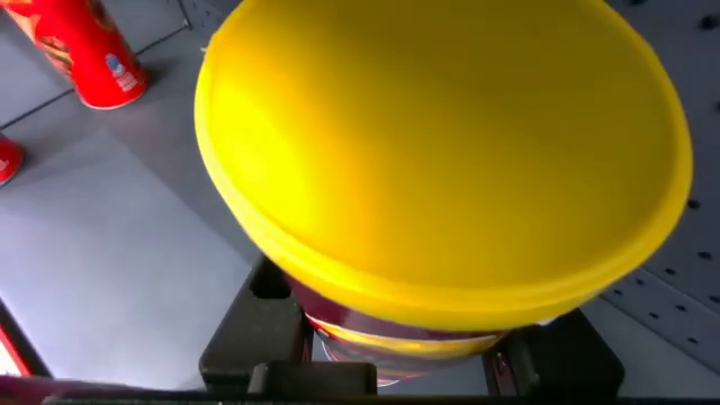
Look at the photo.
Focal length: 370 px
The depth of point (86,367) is 24 cm.
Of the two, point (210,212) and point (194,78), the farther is point (194,78).
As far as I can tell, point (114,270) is 27 cm from the camera.
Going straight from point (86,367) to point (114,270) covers 7 cm.
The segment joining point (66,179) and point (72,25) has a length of 13 cm.
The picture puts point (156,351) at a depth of 24 cm.
